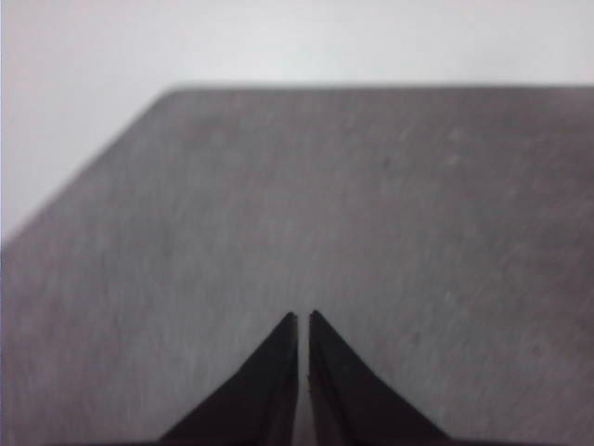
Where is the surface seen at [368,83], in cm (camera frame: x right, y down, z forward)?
(10.6, -23.3, 70.1)

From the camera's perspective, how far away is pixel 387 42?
2.178 feet

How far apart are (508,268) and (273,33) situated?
516 mm

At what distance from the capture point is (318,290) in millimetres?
318

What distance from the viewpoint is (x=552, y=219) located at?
387mm

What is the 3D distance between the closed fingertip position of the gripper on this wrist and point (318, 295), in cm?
19.2

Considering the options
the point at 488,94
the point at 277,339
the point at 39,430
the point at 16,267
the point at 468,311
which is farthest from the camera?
the point at 488,94

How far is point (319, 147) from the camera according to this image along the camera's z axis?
52.0 cm

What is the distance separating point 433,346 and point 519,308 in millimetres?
76

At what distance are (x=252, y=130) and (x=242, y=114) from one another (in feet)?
0.21

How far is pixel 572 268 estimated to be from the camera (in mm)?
331

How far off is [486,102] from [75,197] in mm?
563

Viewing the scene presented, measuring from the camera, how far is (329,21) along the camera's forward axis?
0.65 metres

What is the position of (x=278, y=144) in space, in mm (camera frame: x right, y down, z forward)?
(-32, -99, 530)

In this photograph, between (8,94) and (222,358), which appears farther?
(8,94)

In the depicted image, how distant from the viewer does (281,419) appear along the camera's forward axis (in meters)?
0.09

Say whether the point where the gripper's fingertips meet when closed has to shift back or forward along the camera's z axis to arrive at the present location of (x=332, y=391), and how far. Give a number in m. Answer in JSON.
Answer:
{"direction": "back", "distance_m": 0.042}

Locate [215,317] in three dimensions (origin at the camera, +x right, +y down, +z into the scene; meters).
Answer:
(-0.063, 0.067, 0.299)

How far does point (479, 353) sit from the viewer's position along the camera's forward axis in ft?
0.88

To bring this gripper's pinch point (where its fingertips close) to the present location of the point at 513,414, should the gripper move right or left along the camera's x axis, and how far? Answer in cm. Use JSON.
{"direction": "right", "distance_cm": 11.5}

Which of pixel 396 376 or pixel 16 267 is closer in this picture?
pixel 396 376

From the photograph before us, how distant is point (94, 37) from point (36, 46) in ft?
0.34

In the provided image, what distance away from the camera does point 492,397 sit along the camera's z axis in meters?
0.24

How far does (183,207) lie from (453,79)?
50.4cm

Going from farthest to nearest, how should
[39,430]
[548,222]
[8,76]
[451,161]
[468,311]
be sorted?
[8,76] > [451,161] > [548,222] > [468,311] > [39,430]

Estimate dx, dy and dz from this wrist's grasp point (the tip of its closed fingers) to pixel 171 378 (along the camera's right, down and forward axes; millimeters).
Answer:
(-82, 66, 136)

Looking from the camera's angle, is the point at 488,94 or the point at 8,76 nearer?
the point at 488,94
